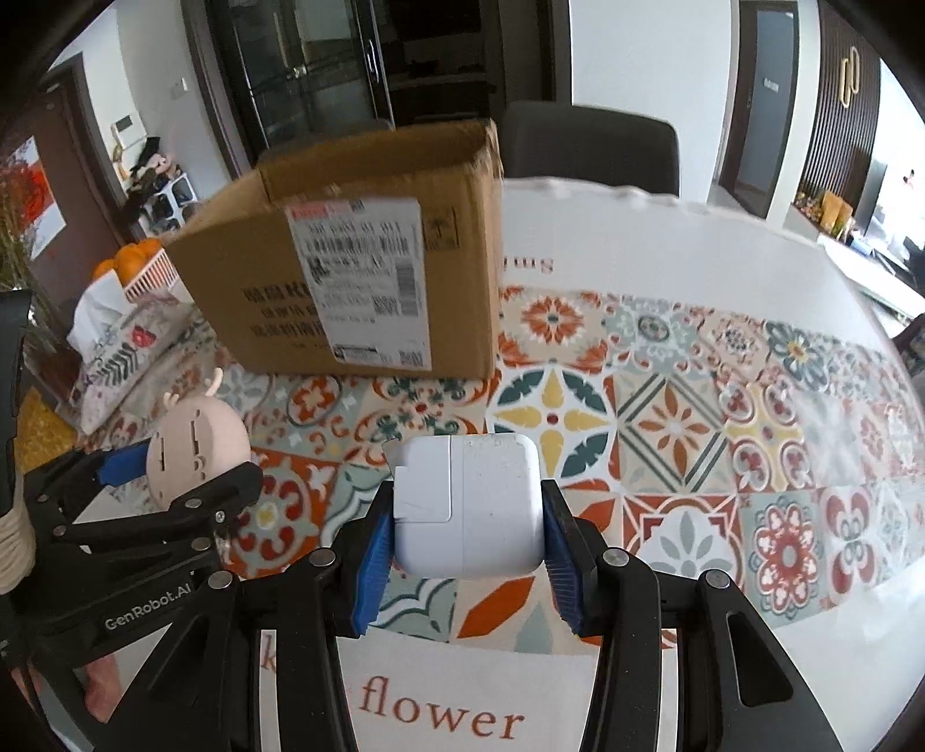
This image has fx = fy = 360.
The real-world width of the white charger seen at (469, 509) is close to 1.7 inches.
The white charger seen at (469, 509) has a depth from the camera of 3.8 inches.
